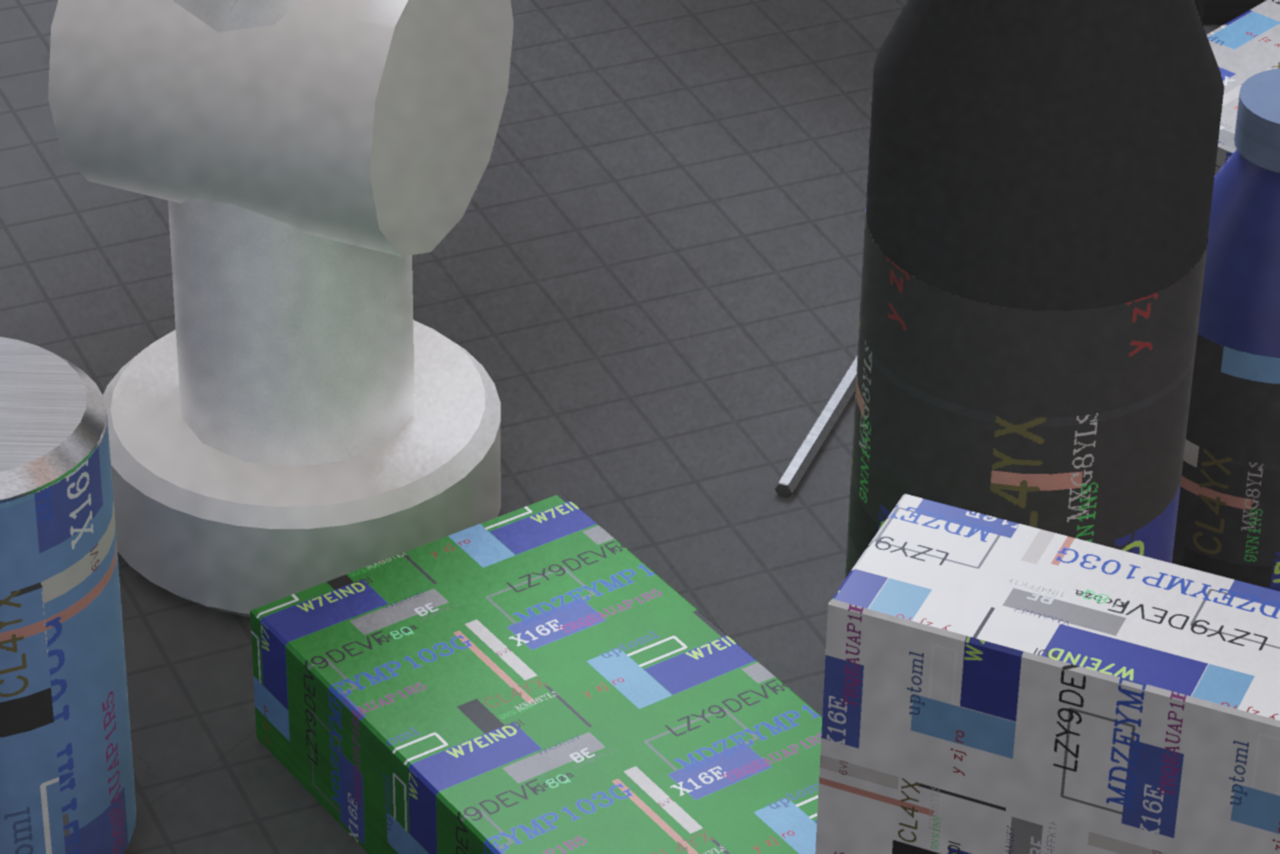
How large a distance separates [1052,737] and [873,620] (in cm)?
3.8

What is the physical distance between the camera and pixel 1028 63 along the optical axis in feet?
2.662

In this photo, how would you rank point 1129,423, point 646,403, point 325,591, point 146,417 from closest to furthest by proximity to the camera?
point 1129,423, point 325,591, point 146,417, point 646,403

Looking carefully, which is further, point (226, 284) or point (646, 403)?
point (646, 403)

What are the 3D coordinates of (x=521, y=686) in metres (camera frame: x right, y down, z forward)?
(-0.027, 0.060, 0.902)

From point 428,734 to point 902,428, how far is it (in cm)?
12.9

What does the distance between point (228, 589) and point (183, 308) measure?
2.82 inches

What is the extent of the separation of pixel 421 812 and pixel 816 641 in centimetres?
14.5

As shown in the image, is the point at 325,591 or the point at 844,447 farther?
the point at 844,447

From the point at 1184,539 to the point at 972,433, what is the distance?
146 millimetres

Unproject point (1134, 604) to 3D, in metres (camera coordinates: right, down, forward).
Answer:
(0.089, 0.032, 0.705)

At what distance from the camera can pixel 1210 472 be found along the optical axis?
96.8 cm

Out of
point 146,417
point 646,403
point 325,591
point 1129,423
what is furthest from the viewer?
point 646,403

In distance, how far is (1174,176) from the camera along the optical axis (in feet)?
2.712

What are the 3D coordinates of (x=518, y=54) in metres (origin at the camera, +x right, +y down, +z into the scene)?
(-0.039, -0.119, 1.241)

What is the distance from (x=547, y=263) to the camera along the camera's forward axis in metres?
1.135

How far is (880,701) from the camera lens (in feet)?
2.334

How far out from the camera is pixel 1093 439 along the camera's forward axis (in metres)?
0.855

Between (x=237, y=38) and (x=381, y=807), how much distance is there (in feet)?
0.601

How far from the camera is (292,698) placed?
0.921m

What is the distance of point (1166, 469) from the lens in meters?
0.876

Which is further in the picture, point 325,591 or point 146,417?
point 146,417

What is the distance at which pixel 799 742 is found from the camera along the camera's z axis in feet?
2.908
